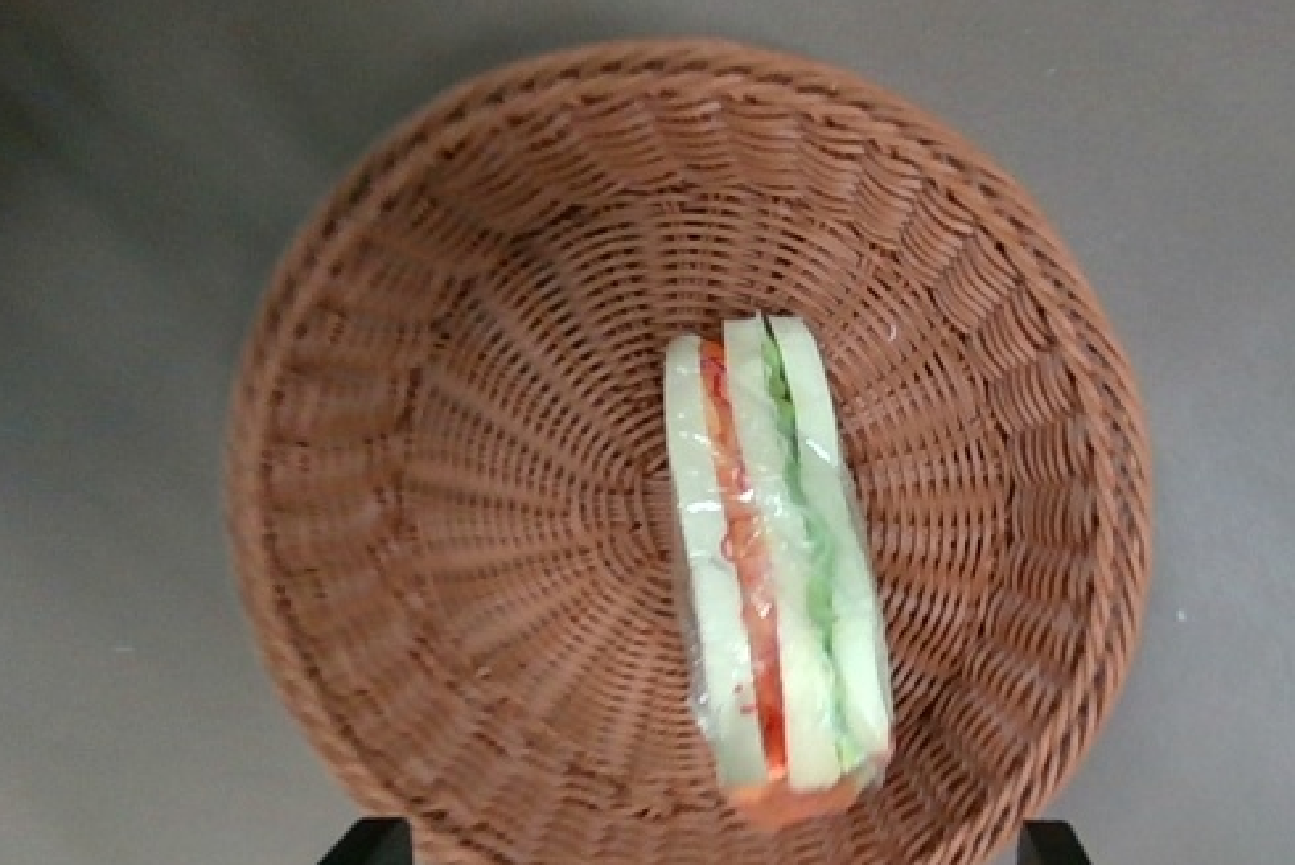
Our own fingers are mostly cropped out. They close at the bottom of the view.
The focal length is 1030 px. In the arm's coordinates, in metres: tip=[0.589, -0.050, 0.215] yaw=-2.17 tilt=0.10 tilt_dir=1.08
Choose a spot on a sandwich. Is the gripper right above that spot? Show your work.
Sandwich: at (780, 567)
Spot straight below the gripper: (787, 641)
Offset right in the picture ≈ -0.004 m
Offset up in the picture ≈ 0.016 m
Picture right, in the arm's axes = (cos(yaw), sin(yaw)) = (cos(-2.17), sin(-2.17)) = (-0.564, -0.826)
Picture up, in the arm's axes = (-sin(yaw), cos(yaw)) = (0.826, -0.564)
Move = offset right × picture right + offset up × picture up = -0.004 × (-0.564, -0.826) + 0.016 × (0.826, -0.564) = (0.015, -0.006) m
New position = tip + move = (0.589, -0.050) + (0.015, -0.006) = (0.604, -0.056) m
Distance to move = √(0.015² + (-0.006)²) = 0.016 m
Lined up (within 0.02 m)? 0.016 < 0.02, so yes
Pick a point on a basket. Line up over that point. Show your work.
Basket: at (453, 387)
Spot straight below the gripper: (787, 641)
Offset right in the picture ≈ -0.127 m
Offset up in the picture ≈ 0.060 m
Picture right, in the arm's axes = (cos(yaw), sin(yaw)) = (cos(-2.17), sin(-2.17)) = (-0.564, -0.826)
Picture up, in the arm's axes = (-sin(yaw), cos(yaw)) = (0.826, -0.564)
Move = offset right × picture right + offset up × picture up = -0.127 × (-0.564, -0.826) + 0.060 × (0.826, -0.564) = (0.121, 0.071) m
New position = tip + move = (0.589, -0.050) + (0.121, 0.071) = (0.710, 0.021) m
Distance to move = √(0.121² + 0.071²) = 0.140 m
Lined up already (within 0.02 m)? 0.140 ≥ 0.02, so no
